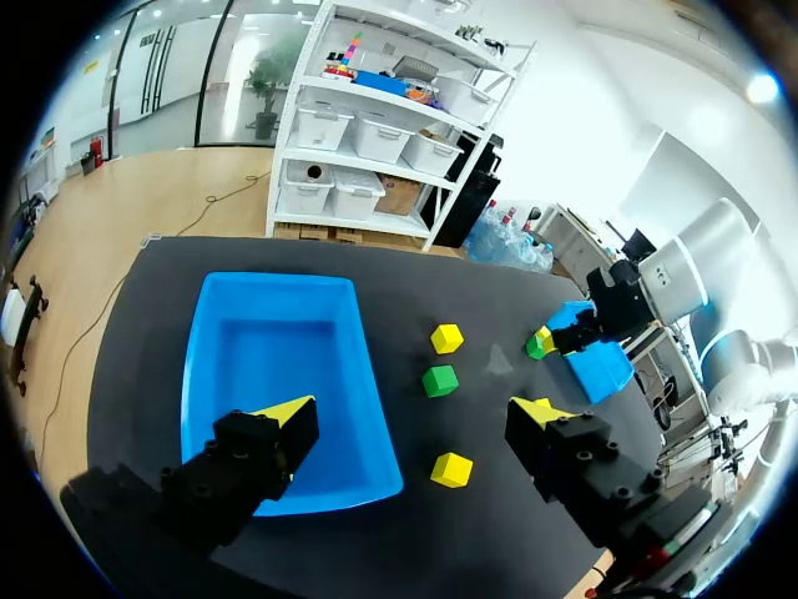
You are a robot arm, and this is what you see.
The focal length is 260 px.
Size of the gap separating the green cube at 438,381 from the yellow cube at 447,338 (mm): 39
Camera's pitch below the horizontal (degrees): 42
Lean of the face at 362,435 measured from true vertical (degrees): 6
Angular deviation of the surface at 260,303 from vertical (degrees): 3
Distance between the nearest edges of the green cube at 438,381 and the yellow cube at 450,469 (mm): 76
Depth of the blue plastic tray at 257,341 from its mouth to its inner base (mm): 66
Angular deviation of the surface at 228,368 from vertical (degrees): 88
